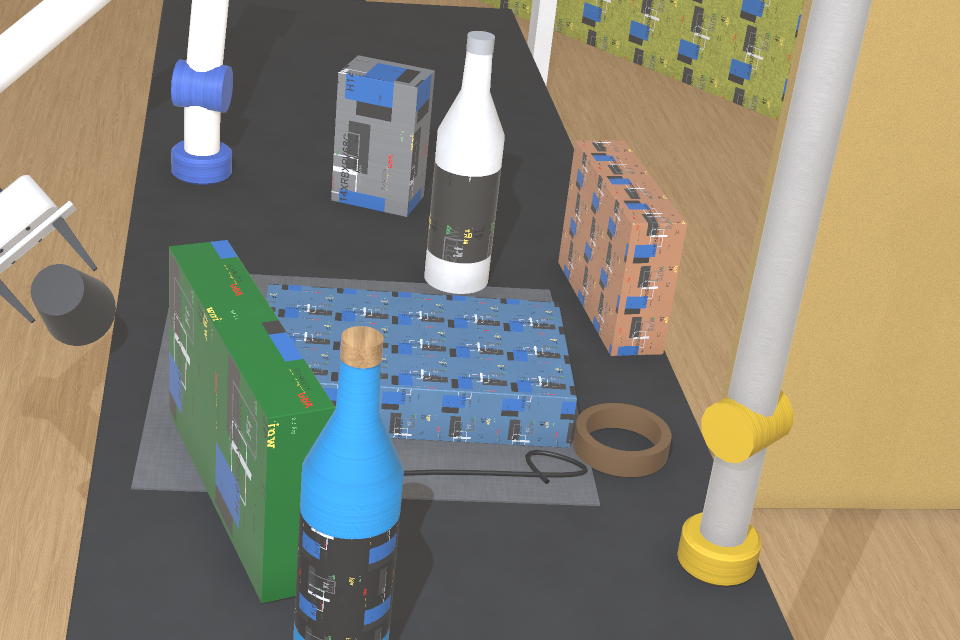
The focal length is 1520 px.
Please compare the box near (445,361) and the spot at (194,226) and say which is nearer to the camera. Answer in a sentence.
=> Pretty sure it's the box near (445,361).
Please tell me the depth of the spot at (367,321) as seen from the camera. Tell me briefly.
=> 1.58m.
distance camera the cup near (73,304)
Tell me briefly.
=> About 1.46m from the camera.
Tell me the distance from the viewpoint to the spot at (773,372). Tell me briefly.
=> Close to 1.26m.
